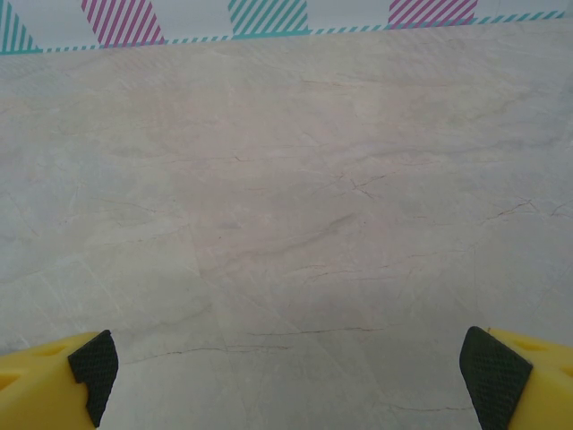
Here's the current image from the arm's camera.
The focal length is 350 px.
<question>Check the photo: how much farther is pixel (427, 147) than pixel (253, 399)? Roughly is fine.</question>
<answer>Pixel (427, 147) is farther by 0.09 metres.</answer>
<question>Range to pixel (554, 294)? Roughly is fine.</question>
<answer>Its depth is about 0.17 metres.</answer>
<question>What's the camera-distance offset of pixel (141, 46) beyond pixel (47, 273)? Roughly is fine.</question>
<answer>Around 0.20 metres deeper.</answer>
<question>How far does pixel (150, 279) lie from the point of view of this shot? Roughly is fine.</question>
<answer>Maybe 0.20 metres.</answer>
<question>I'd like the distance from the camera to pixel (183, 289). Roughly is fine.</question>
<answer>The camera is 0.19 metres from pixel (183, 289).</answer>
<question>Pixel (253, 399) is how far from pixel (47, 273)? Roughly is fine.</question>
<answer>roughly 0.15 metres</answer>
